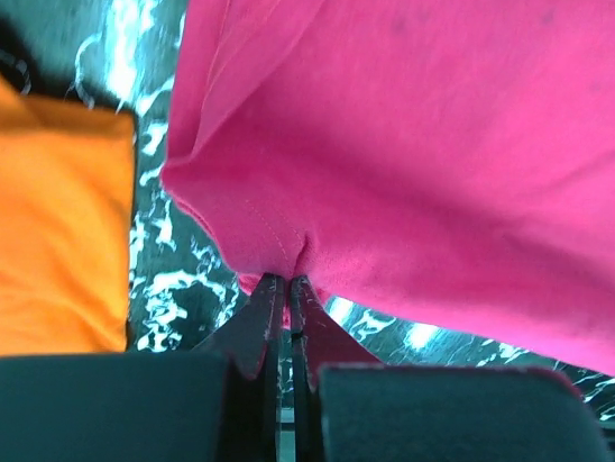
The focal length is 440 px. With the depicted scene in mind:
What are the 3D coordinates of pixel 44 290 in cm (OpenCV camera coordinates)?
(-13.2, 3.0, 21.5)

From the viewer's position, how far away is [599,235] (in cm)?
25.7

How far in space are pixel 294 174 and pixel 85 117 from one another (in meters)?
0.089

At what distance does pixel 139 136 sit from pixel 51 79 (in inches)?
1.56

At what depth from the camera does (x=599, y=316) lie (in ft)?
0.885

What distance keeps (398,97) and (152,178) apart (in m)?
0.118

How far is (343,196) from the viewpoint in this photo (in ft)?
0.643

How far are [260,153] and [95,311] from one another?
0.140 m

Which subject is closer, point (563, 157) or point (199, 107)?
point (199, 107)

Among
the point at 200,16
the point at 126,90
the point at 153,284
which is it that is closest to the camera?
the point at 200,16

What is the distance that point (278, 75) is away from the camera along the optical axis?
0.167 meters

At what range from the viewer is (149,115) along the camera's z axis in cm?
18.3

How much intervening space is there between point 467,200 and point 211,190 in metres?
0.133

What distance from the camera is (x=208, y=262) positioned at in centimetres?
24.8

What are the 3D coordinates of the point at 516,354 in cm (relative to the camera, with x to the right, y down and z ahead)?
(17.3, 10.2, 36.7)

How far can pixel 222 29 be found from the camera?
15.7 centimetres

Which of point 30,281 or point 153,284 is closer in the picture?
point 30,281

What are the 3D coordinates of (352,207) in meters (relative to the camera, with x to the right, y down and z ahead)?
(0.020, -0.011, 0.198)

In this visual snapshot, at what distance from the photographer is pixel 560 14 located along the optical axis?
17.1 cm

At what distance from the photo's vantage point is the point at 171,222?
22.5cm

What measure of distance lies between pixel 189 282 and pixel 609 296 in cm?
25.6

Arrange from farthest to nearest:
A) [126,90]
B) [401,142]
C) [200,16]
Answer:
[401,142]
[126,90]
[200,16]
